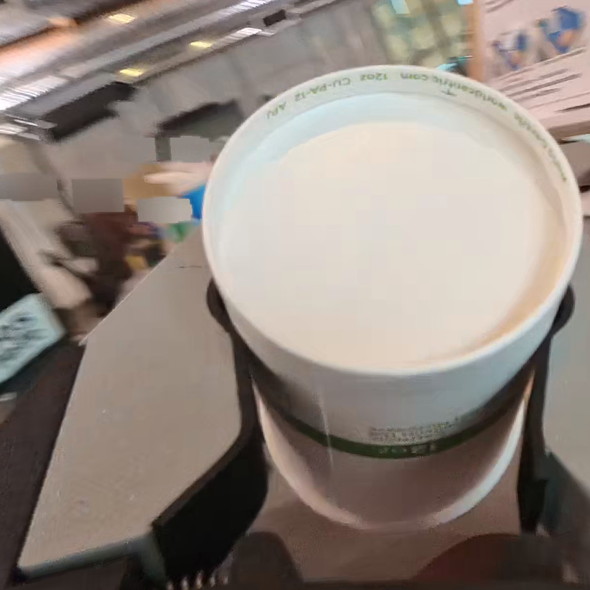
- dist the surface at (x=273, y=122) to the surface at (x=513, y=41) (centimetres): 45.1
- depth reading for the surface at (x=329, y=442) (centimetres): 9.7
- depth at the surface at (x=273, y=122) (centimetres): 9.5
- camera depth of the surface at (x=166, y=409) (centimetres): 8.3
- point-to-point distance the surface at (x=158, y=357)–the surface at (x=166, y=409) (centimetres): 1.2
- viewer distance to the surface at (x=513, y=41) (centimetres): 44.0
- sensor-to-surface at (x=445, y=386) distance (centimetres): 7.6
